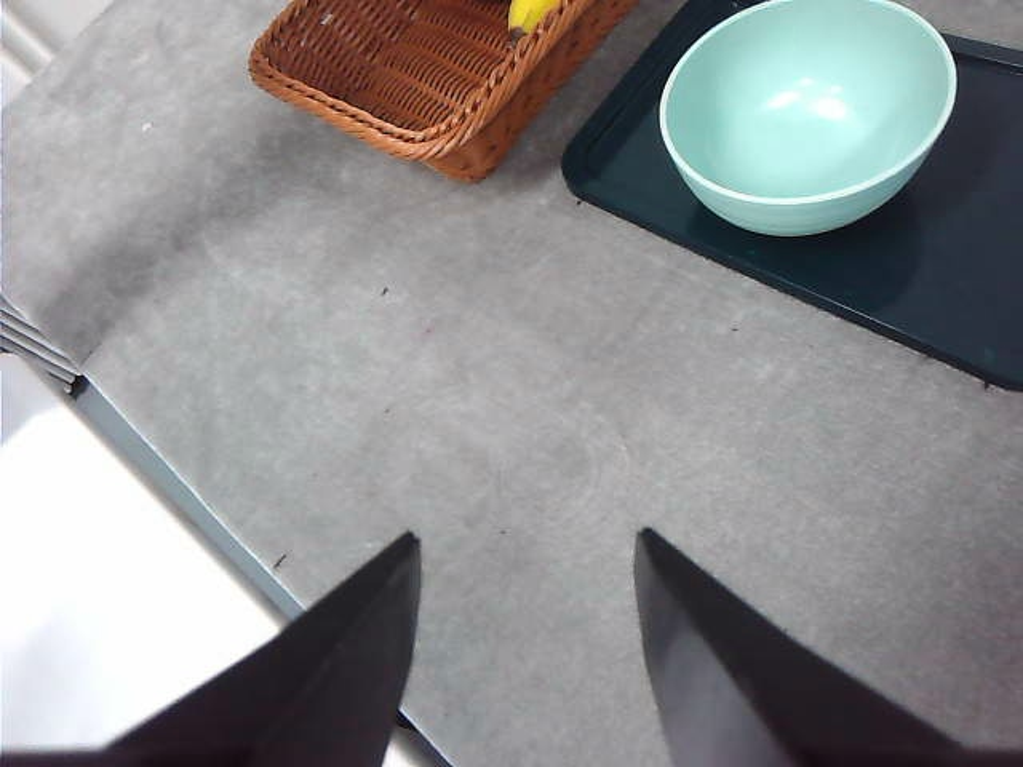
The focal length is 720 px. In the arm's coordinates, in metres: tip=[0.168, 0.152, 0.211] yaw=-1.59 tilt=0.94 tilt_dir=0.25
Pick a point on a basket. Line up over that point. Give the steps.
Basket: pixel (421, 79)
Spot straight below the gripper: (695, 693)
Error right in the image ≈ -0.130 m
Error up in the image ≈ 0.373 m
Image right, in the arm's axes = (cos(yaw), sin(yaw)) = (cos(-1.59), sin(-1.59)) = (-0.019, -1.000)
Image up, in the arm's axes = (-sin(yaw), cos(yaw)) = (1.000, -0.019)
Move = error right × image right + error up × image up = -0.130 × (-0.019, -1.000) + 0.373 × (1.000, -0.019) = (0.375, 0.123) m
Goal = tip + move = (0.168, 0.152) + (0.375, 0.123) = (0.543, 0.275) m
Distance to move = √(0.375² + 0.123²) = 0.395 m
Lined up before moving (within 0.02 m)? 0.395 ≥ 0.02, so no
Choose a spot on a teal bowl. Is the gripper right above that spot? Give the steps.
Teal bowl: pixel (804, 111)
Spot straight below the gripper: (695, 693)
Error right in the image ≈ 0.089 m
Error up in the image ≈ 0.270 m
Image right, in the arm's axes = (cos(yaw), sin(yaw)) = (cos(-1.59), sin(-1.59)) = (-0.019, -1.000)
Image up, in the arm's axes = (-sin(yaw), cos(yaw)) = (1.000, -0.019)
Move = error right × image right + error up × image up = 0.089 × (-0.019, -1.000) + 0.270 × (1.000, -0.019) = (0.268, -0.094) m
Goal = tip + move = (0.168, 0.152) + (0.268, -0.094) = (0.436, 0.058) m
Distance to move = √(0.268² + (-0.094)²) = 0.284 m
Lined up (within 0.02 m)? 0.284 ≥ 0.02, so no
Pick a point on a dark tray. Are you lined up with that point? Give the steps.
Dark tray: pixel (924, 270)
Spot straight below the gripper: (695, 693)
Error right in the image ≈ 0.121 m
Error up in the image ≈ 0.168 m
Image right, in the arm's axes = (cos(yaw), sin(yaw)) = (cos(-1.59), sin(-1.59)) = (-0.019, -1.000)
Image up, in the arm's axes = (-sin(yaw), cos(yaw)) = (1.000, -0.019)
Move = error right × image right + error up × image up = 0.121 × (-0.019, -1.000) + 0.168 × (1.000, -0.019) = (0.166, -0.124) m
Goal = tip + move = (0.168, 0.152) + (0.166, -0.124) = (0.334, 0.028) m
Distance to move = √(0.166² + (-0.124)²) = 0.207 m
Lined up (within 0.02 m)? 0.207 ≥ 0.02, so no
